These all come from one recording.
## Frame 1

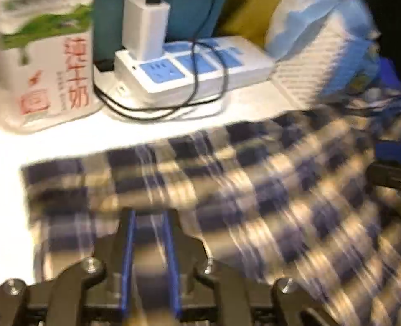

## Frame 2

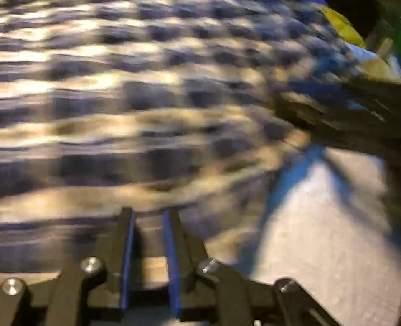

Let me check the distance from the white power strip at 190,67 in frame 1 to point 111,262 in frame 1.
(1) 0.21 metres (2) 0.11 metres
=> 1
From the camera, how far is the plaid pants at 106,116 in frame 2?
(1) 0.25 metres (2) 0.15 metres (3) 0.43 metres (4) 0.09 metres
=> 2
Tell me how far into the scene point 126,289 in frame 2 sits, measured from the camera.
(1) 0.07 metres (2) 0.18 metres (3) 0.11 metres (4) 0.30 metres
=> 1
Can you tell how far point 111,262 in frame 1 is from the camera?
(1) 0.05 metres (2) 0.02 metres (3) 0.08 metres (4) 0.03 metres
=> 3
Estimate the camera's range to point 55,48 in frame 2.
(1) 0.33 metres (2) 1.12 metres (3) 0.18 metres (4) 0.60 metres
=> 3
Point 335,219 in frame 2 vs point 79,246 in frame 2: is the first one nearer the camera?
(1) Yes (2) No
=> 2
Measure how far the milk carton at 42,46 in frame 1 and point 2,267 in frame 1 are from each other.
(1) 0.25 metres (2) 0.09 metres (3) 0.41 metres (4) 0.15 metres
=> 4
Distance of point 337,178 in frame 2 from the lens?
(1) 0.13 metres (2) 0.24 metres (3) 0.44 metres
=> 2
